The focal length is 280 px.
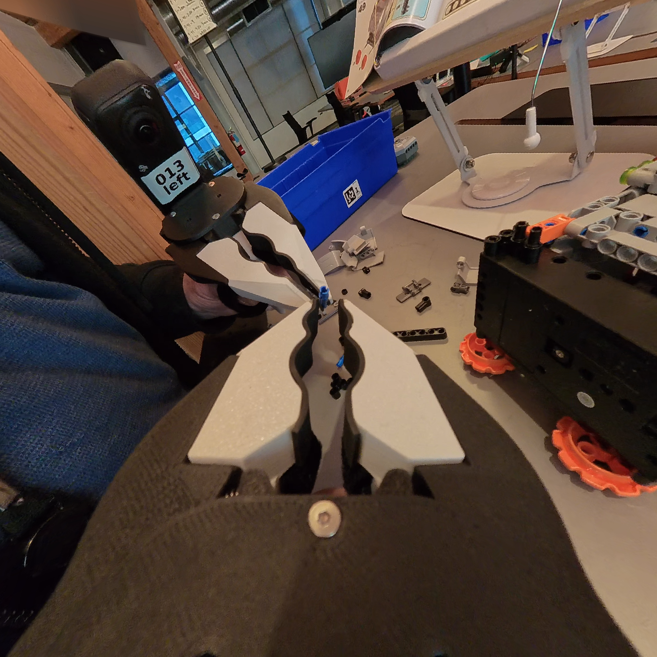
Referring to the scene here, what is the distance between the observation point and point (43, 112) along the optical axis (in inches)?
20.41

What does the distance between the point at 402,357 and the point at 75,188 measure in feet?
2.487

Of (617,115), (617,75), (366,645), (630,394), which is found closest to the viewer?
(366,645)

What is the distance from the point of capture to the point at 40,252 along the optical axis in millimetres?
207

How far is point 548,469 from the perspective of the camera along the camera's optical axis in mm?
153

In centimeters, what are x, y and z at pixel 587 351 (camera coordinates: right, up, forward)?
(10.5, -0.9, 11.2)

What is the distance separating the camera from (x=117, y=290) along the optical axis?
259mm

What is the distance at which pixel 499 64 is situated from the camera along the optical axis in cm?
196.3

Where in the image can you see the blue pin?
(322, 293)

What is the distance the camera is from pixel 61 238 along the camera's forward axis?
227 millimetres

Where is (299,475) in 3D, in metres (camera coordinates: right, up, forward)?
(-0.021, -0.110, 0.206)

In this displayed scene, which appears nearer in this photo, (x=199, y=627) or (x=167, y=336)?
(x=199, y=627)

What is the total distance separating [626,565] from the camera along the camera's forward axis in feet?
0.393

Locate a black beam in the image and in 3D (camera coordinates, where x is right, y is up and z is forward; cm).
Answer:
(419,334), at (8.1, -0.5, 24.4)

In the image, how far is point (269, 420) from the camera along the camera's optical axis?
0.072 metres

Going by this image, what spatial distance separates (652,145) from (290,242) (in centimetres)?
40.0

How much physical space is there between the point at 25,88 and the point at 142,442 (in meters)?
0.814

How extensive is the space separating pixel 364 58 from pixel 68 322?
0.437 metres

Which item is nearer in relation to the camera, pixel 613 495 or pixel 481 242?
pixel 613 495
